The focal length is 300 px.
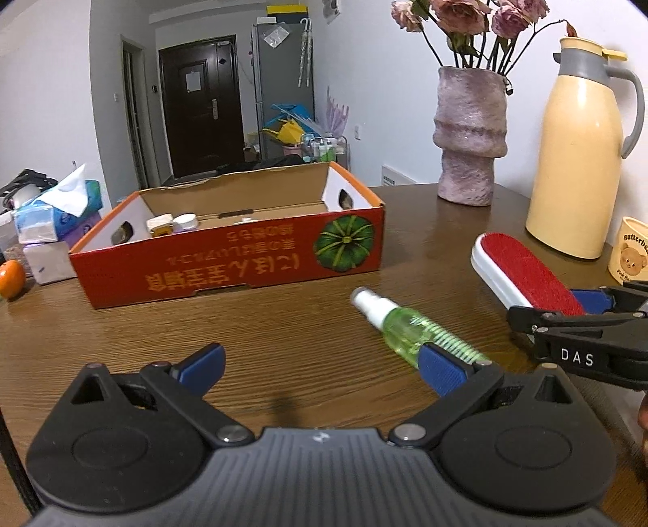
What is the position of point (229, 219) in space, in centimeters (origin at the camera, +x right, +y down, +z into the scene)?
(-14.8, -8.0, 46.2)

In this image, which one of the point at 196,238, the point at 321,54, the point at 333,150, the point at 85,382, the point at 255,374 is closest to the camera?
the point at 85,382

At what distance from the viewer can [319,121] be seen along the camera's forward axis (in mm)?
2521

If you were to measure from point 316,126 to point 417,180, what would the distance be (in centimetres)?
133.4

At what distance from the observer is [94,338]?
0.23 m

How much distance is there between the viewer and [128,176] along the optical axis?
8.534ft

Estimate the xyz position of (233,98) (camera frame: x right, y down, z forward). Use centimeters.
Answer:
(-132.3, -255.8, 385.5)

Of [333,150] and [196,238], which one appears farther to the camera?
[333,150]

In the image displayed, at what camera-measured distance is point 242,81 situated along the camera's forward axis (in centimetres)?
375.4

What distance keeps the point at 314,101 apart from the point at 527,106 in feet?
8.18

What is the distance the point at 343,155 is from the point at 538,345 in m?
1.95

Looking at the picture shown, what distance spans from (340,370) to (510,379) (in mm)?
137

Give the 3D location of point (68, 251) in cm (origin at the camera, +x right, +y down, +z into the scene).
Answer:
(-35.7, -2.7, 31.3)

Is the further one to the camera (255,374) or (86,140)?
(86,140)

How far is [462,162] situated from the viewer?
1.497ft

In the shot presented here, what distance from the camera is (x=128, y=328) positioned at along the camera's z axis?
246 mm

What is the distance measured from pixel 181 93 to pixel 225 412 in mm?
4807

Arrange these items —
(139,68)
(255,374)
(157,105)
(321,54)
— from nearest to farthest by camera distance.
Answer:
(255,374) < (321,54) < (139,68) < (157,105)

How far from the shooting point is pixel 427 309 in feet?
0.84

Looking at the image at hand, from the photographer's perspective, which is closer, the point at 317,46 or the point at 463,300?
the point at 463,300

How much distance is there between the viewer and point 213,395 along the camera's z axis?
0.19m

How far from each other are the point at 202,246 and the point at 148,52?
178.37 inches

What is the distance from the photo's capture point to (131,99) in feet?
8.62
